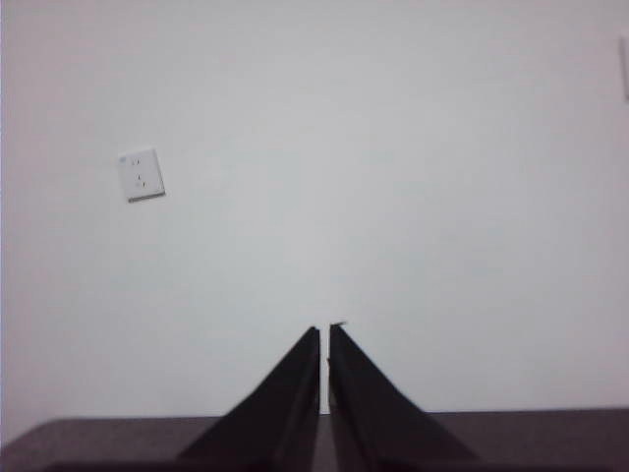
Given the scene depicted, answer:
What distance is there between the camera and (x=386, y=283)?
2.593 ft

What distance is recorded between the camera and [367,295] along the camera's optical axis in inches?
31.53

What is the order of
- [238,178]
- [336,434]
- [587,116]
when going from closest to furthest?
[336,434], [587,116], [238,178]

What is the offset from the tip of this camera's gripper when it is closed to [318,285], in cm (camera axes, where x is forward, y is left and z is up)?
(69.8, 0.8, -6.5)

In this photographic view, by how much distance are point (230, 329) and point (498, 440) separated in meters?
0.506

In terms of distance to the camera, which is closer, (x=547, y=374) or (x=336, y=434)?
(x=336, y=434)

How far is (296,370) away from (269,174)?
2.461ft

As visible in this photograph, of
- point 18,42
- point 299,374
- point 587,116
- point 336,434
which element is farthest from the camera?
point 18,42

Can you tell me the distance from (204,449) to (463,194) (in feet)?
2.434

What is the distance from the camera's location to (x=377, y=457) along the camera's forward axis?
67 millimetres

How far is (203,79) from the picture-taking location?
83.7 centimetres

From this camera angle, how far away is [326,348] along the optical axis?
82.6 centimetres

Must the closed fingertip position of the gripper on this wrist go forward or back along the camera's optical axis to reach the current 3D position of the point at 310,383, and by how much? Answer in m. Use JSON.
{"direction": "back", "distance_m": 0.028}

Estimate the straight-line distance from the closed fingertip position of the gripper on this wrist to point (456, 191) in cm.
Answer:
68.4

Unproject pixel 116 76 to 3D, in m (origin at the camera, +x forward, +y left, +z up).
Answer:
(0.870, 0.402, 0.309)

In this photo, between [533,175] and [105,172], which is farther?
[105,172]

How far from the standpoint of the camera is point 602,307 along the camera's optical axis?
721 mm

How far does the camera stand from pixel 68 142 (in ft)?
2.950

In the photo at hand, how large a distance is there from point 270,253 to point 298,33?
401mm

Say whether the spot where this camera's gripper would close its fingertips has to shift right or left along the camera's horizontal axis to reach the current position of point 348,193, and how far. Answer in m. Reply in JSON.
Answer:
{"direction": "right", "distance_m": 0.046}

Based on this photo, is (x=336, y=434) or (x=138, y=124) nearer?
(x=336, y=434)

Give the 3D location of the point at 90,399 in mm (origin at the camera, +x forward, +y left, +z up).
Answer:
(954, 496, -354)

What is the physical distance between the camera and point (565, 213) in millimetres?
727

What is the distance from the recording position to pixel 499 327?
755mm

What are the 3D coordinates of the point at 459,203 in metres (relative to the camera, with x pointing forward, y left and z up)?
(0.758, -0.234, 0.054)

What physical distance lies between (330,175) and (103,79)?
1.615 feet

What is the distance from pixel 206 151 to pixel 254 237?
18.7cm
